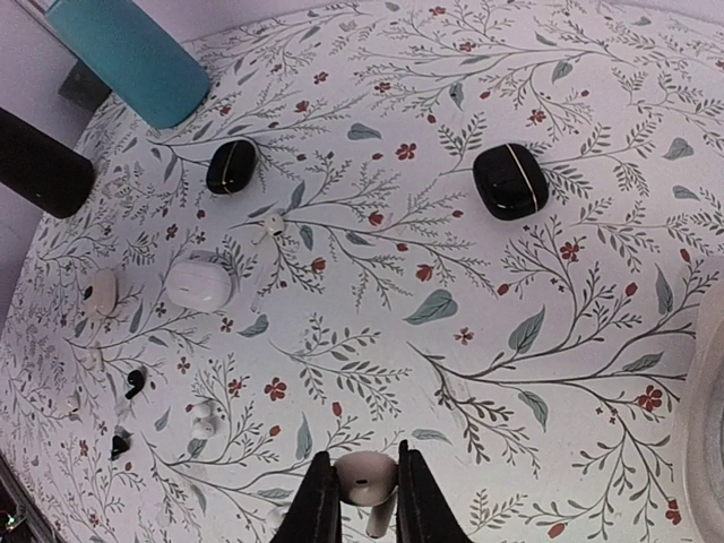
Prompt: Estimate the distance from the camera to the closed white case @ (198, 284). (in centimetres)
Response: 28.0cm

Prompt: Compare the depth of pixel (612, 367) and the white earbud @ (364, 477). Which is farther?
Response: Pixel (612, 367)

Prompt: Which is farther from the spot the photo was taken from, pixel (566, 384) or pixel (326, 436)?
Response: Pixel (326, 436)

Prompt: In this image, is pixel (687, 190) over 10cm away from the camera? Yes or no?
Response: Yes

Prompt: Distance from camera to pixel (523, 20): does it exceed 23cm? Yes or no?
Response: Yes

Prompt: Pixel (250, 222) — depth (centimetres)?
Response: 31.3cm

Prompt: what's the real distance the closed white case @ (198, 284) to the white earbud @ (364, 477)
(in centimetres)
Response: 24.0cm

